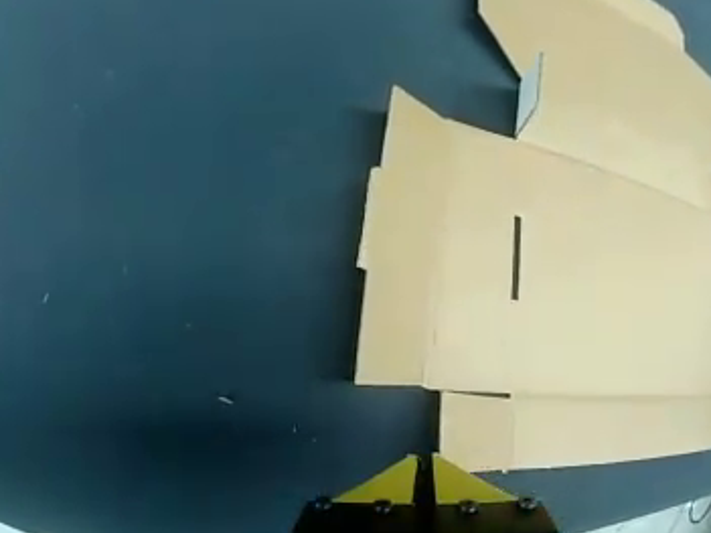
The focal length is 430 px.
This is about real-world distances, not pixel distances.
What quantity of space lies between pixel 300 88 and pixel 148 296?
0.417 feet

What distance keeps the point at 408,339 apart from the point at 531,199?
104mm

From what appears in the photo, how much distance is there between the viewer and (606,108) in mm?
236

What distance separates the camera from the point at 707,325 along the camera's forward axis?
217 mm

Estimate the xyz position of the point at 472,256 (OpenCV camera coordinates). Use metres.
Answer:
(0.057, -0.005, 0.202)

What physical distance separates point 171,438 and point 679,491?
307 mm

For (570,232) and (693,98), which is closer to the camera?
(570,232)

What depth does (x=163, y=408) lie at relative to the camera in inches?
6.74

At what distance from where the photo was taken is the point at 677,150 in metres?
0.242

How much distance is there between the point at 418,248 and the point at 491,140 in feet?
0.262

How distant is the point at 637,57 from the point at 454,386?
0.293m

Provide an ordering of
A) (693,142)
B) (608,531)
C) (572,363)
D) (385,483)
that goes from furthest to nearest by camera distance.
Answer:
1. (608,531)
2. (693,142)
3. (572,363)
4. (385,483)

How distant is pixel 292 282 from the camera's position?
7.48 inches

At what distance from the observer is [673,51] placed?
10.65 inches

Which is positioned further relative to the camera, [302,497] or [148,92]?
[148,92]

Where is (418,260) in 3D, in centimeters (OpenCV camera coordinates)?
(2.8, -0.3, 19.0)

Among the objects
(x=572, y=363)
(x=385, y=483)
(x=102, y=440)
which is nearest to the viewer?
(x=385, y=483)

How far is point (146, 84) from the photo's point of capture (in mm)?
200

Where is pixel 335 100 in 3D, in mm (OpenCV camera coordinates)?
(-13, -86, 211)

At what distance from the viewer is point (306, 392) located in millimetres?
181

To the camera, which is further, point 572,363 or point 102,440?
point 572,363

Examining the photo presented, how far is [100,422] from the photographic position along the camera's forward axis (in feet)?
0.543

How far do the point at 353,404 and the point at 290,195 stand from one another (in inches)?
3.93
